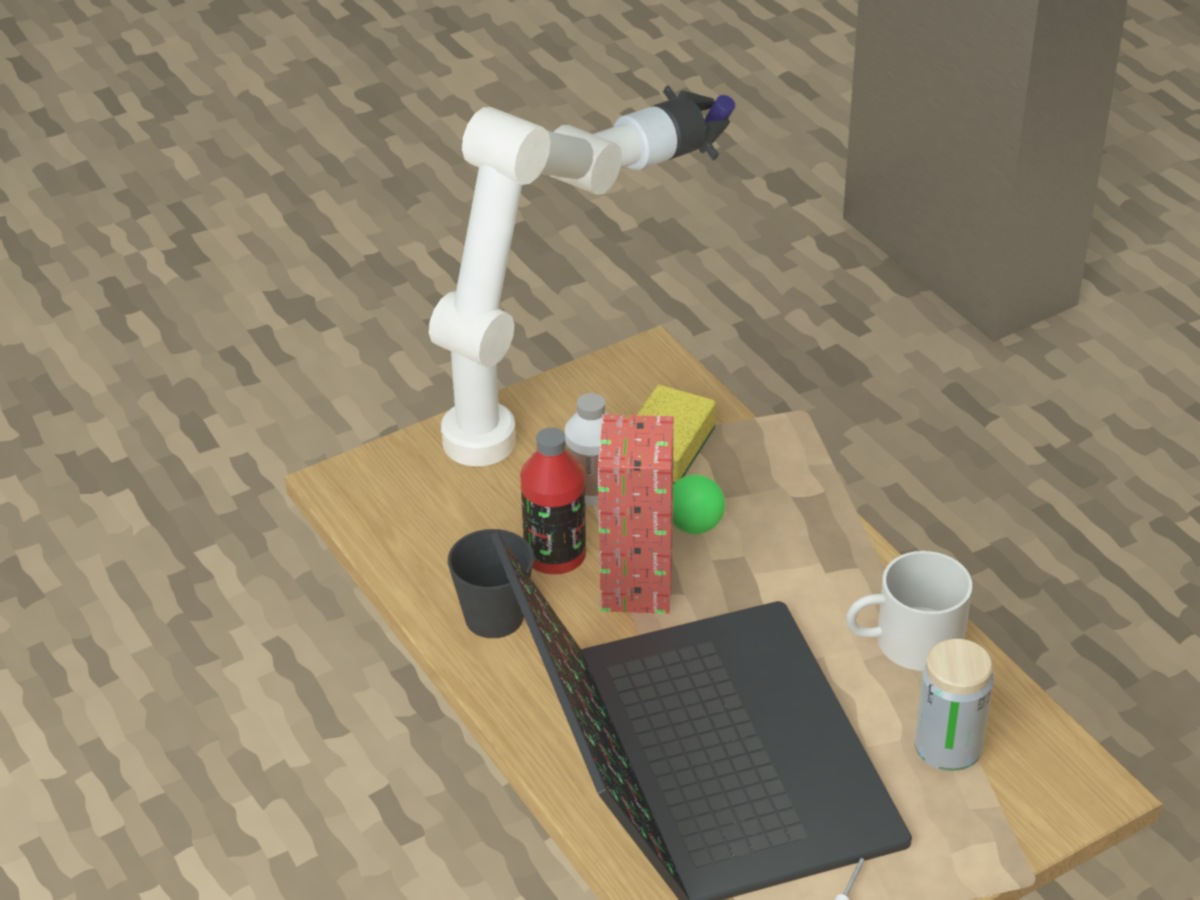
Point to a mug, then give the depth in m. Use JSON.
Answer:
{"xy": [920, 592], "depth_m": 2.280}

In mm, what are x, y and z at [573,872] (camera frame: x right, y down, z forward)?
(-35, 562, 2952)

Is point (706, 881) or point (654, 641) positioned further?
point (654, 641)

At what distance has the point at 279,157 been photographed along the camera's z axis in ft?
13.87

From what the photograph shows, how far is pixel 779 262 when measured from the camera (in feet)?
12.98

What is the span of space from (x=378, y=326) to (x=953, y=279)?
993mm

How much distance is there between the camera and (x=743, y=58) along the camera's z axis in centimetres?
446.9

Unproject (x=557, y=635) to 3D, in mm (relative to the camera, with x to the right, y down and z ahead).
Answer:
(-40, 177, 2114)

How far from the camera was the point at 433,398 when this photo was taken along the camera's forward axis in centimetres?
368.8

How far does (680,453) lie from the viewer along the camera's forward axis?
2423 millimetres

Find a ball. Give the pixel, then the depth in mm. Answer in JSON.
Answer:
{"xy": [697, 504], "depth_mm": 2343}

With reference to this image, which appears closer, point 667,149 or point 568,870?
point 667,149

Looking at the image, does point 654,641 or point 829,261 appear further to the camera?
point 829,261

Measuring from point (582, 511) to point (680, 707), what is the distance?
24.8 centimetres

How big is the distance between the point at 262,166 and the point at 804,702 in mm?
2323

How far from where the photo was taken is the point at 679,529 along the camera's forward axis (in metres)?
2.37

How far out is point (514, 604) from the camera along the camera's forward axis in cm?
224.3

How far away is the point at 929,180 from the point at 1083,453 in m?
0.55

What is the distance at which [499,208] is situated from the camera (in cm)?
231.2
